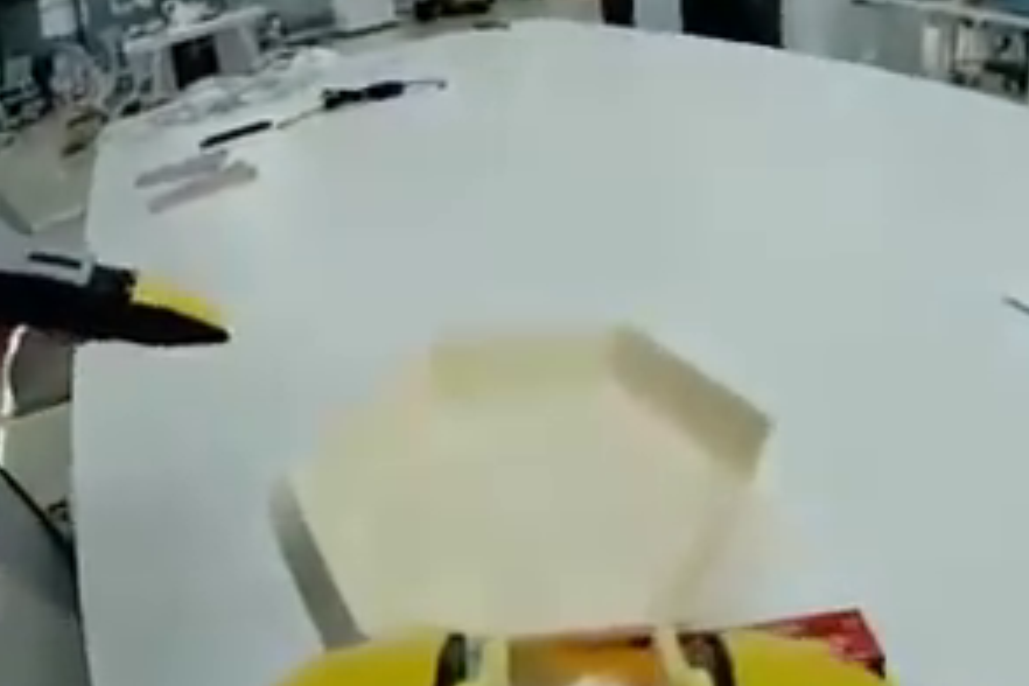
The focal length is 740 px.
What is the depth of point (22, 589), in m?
0.27
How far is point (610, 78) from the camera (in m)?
1.14
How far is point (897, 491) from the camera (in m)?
0.32
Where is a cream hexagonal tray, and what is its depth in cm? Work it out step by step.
Pixel: (540, 481)
Edge pixels: (291, 497), (753, 471)
Size in the image = √((753 − 291)² + (497 − 471)²) = 463 px
Actual size ≈ 20.8 cm
Depth = focal length × actual size ÷ size in the image = 740 × 20.8 ÷ 463 = 33.2 cm
